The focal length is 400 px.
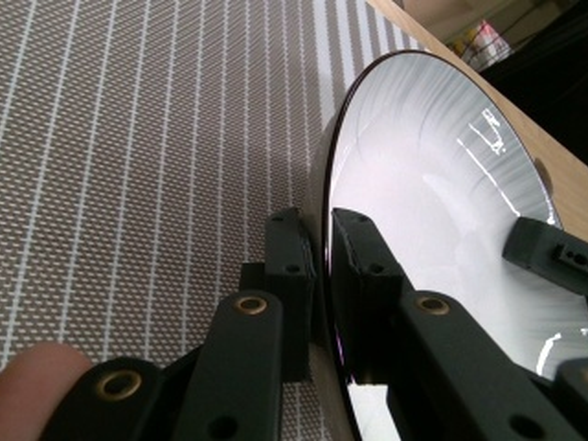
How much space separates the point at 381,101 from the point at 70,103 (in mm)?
121

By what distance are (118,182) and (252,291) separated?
0.282 feet

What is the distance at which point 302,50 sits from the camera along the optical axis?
229 mm

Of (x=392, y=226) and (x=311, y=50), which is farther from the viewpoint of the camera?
(x=311, y=50)

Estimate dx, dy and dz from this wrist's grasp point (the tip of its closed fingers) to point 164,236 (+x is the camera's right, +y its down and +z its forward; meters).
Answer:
(-0.053, -0.002, 0.028)

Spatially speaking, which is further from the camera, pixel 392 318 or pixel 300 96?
pixel 300 96

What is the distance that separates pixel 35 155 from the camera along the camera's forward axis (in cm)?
12.2

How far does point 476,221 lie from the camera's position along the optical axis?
204 millimetres

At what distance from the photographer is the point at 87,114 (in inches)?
5.35

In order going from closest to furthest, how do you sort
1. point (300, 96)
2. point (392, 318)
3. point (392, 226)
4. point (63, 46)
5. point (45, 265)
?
point (392, 318)
point (45, 265)
point (63, 46)
point (392, 226)
point (300, 96)

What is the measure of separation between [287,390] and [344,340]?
0.086 m

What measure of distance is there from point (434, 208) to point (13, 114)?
6.73 inches

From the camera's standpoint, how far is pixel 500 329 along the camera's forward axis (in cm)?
19.4

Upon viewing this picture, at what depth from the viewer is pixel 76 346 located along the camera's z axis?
11.4cm

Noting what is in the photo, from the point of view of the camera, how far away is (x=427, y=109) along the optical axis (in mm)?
188

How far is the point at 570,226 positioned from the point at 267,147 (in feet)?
1.507

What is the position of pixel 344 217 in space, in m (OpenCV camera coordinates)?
(0.013, -0.001, 0.104)

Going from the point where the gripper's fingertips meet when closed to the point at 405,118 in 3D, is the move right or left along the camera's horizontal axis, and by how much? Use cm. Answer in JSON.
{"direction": "right", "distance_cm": 4.5}

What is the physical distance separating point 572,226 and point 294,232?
1.709 feet

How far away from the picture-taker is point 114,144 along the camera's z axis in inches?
5.49

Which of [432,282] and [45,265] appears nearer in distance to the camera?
[45,265]

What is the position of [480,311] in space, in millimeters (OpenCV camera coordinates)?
(88, 43, 191)

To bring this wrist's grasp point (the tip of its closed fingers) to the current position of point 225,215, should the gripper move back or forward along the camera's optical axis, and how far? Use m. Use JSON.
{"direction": "forward", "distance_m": 0.048}

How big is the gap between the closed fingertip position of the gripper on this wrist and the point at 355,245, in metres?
0.027

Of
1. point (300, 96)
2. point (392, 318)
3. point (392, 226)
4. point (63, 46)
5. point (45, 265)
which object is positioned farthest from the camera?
point (300, 96)

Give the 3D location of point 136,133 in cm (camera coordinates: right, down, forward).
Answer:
(-5.8, -3.2, 14.6)

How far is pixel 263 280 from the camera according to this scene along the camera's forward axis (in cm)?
8.6
